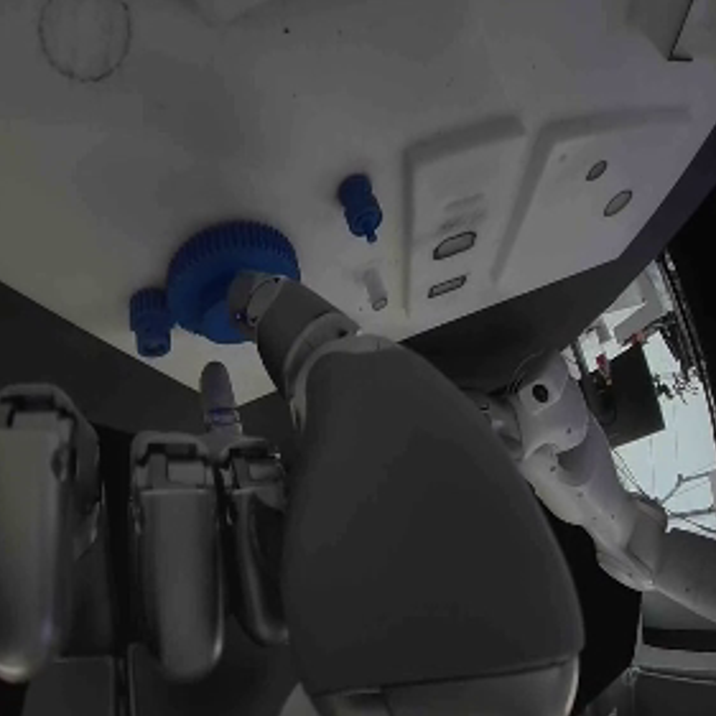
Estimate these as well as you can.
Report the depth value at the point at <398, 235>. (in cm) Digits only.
16.8
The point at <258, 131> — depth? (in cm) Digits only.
9.8
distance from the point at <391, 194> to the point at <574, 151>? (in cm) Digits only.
9.3
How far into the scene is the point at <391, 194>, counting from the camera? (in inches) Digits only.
5.6
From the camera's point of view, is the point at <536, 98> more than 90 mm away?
Yes
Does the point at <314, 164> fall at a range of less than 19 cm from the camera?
Yes
